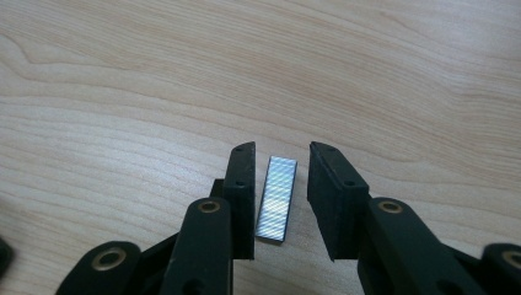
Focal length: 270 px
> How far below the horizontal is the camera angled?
67 degrees
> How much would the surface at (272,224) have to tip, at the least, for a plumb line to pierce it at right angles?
1 degree
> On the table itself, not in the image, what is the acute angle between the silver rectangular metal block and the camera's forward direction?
13 degrees
